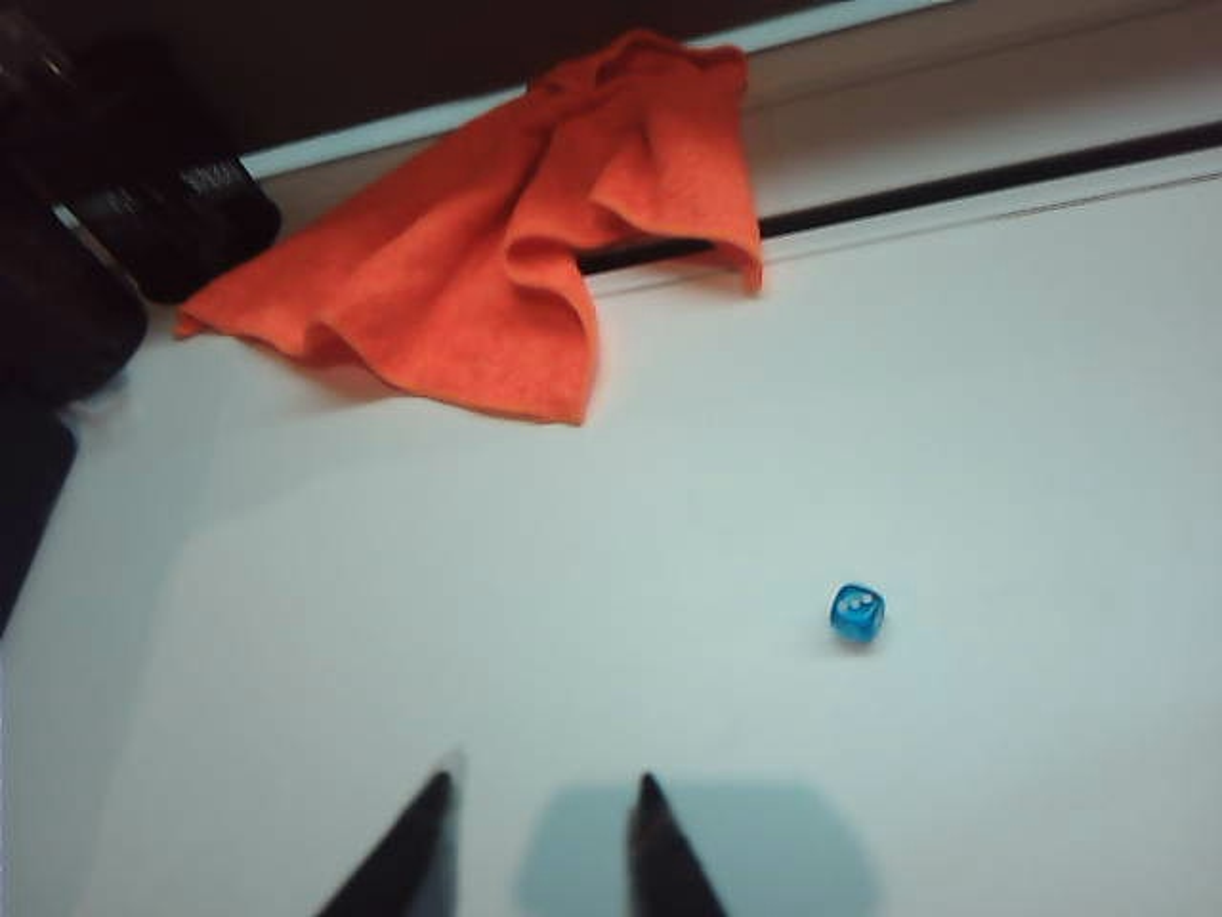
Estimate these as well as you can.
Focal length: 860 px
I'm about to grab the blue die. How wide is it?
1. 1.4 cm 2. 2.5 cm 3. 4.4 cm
1.
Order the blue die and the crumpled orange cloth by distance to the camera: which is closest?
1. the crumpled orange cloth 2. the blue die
2.
